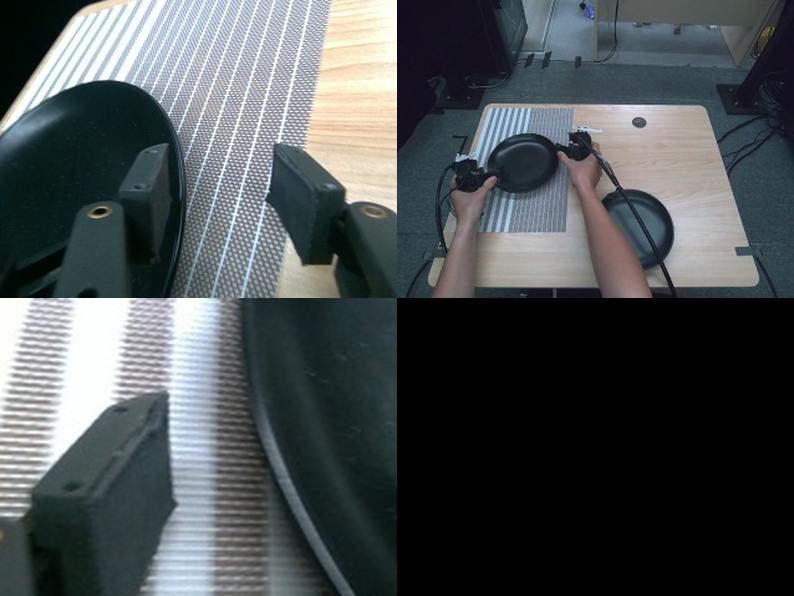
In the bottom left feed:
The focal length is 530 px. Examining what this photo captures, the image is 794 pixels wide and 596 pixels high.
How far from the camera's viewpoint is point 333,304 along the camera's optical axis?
0.432 feet

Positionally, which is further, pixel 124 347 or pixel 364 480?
pixel 124 347

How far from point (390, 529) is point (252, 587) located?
0.031m

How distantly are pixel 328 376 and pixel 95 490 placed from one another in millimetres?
75

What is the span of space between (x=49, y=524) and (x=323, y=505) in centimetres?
4.6

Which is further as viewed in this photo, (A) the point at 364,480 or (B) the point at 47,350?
(B) the point at 47,350

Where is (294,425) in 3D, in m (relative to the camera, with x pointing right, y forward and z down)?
(0.021, 0.112, -0.005)

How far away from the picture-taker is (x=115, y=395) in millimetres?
124

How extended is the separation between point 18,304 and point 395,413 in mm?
94

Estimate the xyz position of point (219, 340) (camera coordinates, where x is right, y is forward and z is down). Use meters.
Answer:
(0.005, 0.132, -0.027)

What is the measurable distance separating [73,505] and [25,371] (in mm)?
67

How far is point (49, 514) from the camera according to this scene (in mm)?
67

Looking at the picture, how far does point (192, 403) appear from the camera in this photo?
124 mm

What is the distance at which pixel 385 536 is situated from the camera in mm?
93

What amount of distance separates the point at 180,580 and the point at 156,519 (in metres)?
0.027

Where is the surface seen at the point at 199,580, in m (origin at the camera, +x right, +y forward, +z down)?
(0.001, 0.110, 0.026)

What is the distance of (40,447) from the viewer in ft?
0.387

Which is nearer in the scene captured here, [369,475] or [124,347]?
[369,475]

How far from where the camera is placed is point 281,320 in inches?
4.73

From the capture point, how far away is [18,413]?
0.396 feet

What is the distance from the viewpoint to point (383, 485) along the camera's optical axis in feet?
0.339
